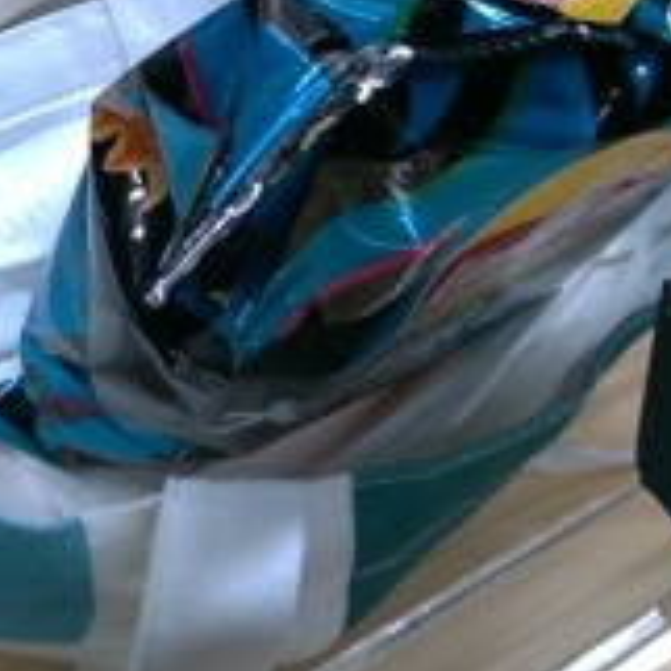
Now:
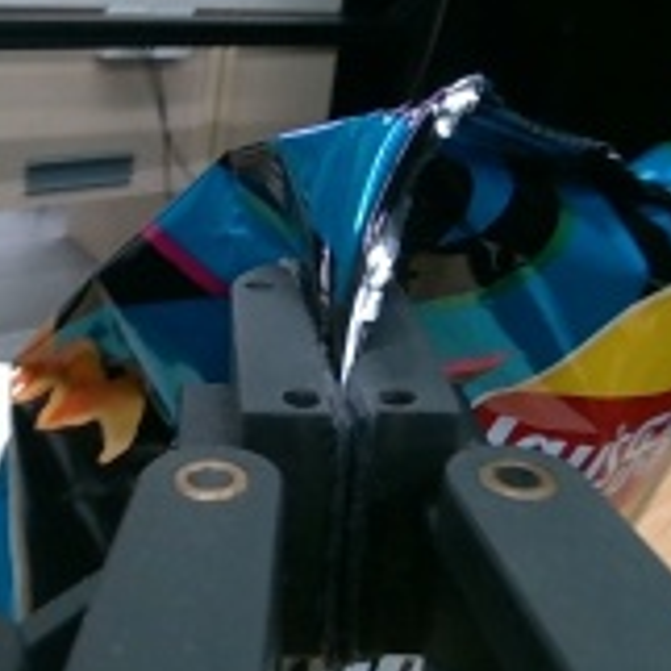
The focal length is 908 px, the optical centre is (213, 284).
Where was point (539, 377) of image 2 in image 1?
moved
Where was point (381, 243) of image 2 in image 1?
moved
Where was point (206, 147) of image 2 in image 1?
out of view
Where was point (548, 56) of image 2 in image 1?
out of view
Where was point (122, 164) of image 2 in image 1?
out of view
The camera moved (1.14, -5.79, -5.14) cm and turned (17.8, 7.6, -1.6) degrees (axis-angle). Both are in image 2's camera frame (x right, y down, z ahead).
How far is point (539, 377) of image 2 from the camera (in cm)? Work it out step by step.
In image 1: it moved, so can't triangulate
Depth: about 13.5 cm
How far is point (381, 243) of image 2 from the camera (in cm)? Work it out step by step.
In image 1: it moved, so can't triangulate
Depth: about 10.6 cm
